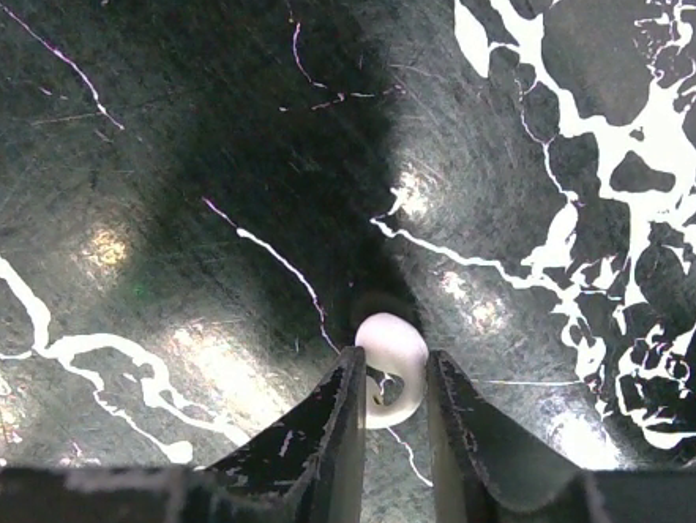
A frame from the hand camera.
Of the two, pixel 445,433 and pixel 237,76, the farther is pixel 237,76.
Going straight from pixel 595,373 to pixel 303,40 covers 12 cm.
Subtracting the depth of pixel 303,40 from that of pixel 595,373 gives 3 cm.
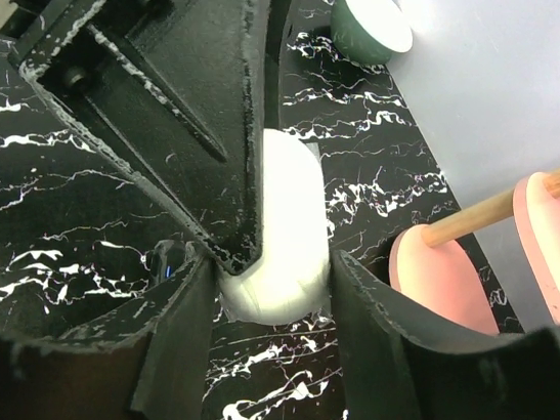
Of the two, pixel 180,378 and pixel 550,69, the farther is pixel 550,69.
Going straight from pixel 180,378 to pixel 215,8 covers 9 cm.
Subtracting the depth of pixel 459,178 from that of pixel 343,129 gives -9 cm.
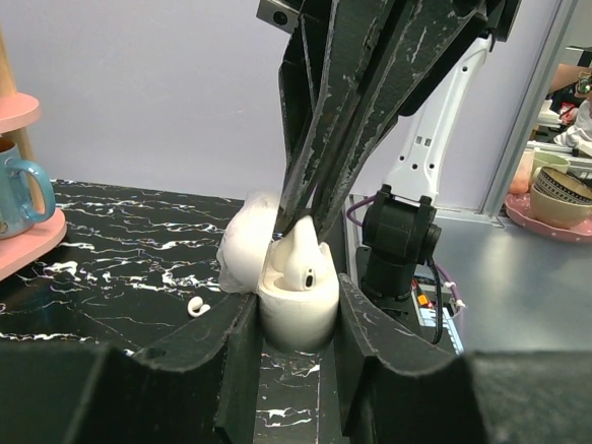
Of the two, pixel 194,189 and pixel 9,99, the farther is pixel 194,189.
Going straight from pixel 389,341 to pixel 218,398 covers 4 cm.
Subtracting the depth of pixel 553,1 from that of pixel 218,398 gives -57 cm.
